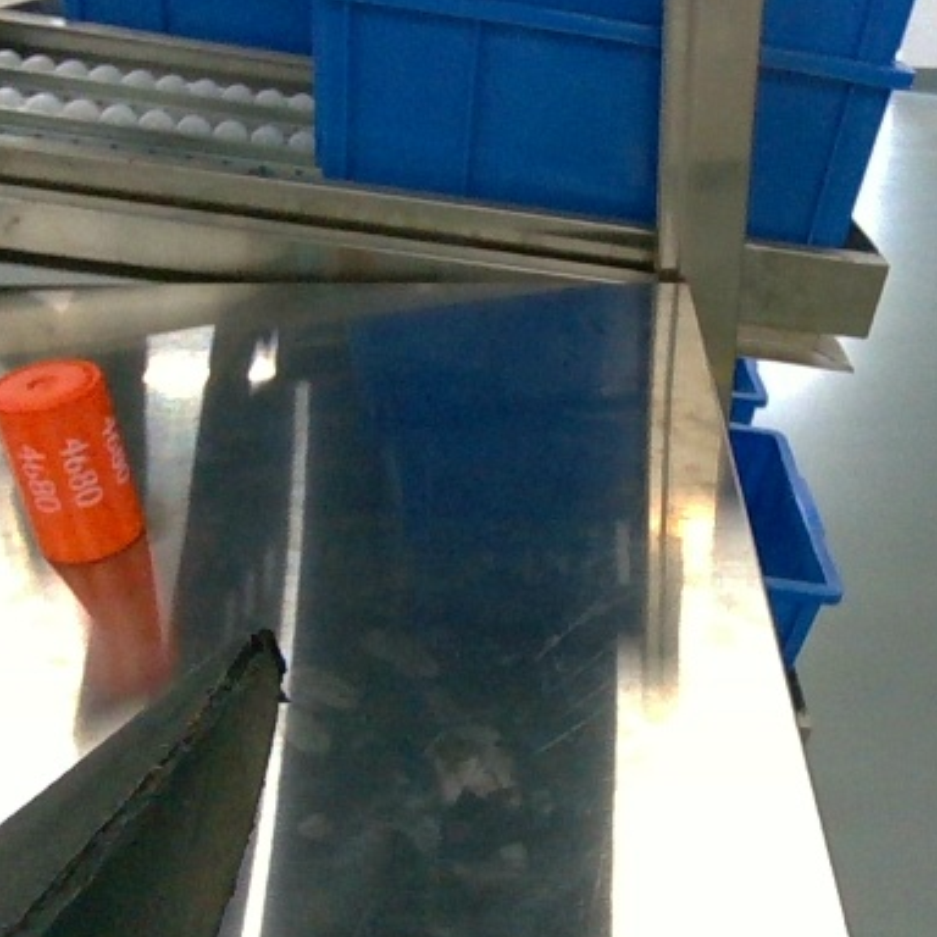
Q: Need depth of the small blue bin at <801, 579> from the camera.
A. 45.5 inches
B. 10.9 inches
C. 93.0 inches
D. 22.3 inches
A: A. 45.5 inches
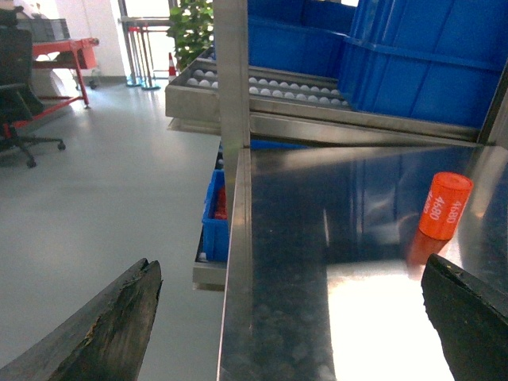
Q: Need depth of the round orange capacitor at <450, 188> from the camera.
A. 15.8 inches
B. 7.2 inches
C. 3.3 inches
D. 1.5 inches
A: A. 15.8 inches
